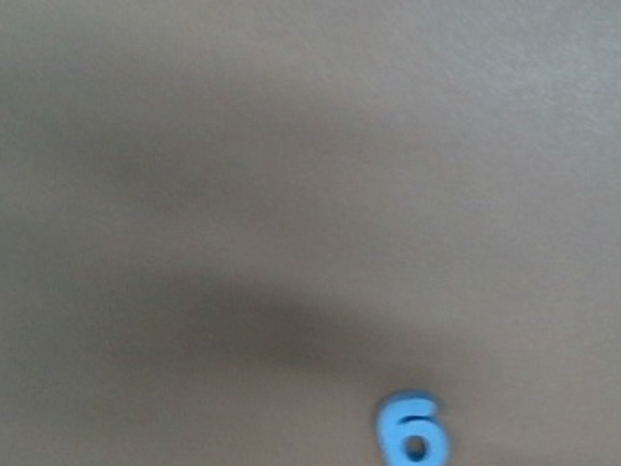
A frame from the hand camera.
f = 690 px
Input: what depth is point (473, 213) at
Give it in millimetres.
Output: The camera is 246 mm from point (473, 213).
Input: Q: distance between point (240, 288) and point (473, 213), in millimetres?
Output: Roughly 91 mm in a straight line.
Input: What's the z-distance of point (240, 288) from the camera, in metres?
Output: The camera is 0.262 m from point (240, 288).
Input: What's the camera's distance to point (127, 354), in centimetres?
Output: 27.3 cm or so.
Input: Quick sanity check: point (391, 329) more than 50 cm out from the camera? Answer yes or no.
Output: no
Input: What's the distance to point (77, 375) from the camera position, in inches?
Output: 10.9 in or so.
